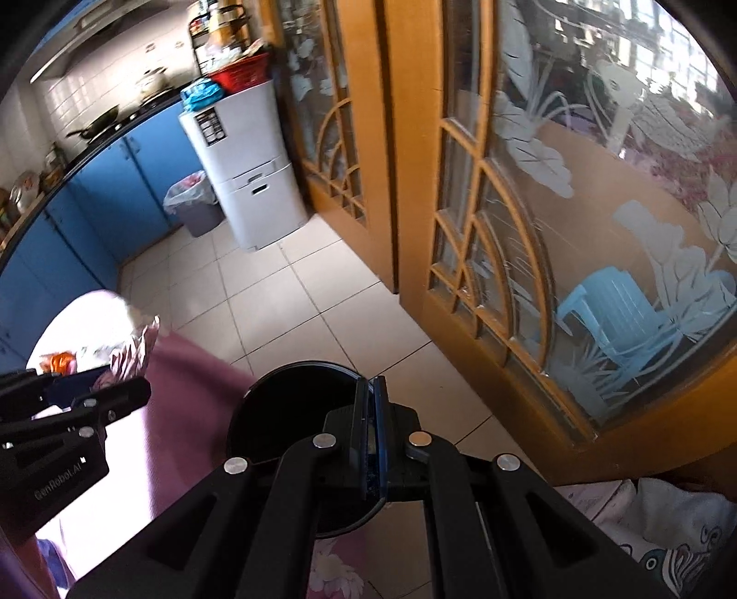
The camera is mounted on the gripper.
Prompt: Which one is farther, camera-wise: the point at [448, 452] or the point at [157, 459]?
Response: The point at [157, 459]

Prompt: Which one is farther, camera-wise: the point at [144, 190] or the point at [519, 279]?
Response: The point at [144, 190]

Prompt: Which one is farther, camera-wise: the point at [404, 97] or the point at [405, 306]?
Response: The point at [405, 306]

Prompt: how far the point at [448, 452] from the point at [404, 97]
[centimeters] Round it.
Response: 51 cm

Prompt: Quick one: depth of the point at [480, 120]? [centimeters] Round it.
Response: 29 cm

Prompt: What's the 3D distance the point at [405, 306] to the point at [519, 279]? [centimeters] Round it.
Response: 48 cm

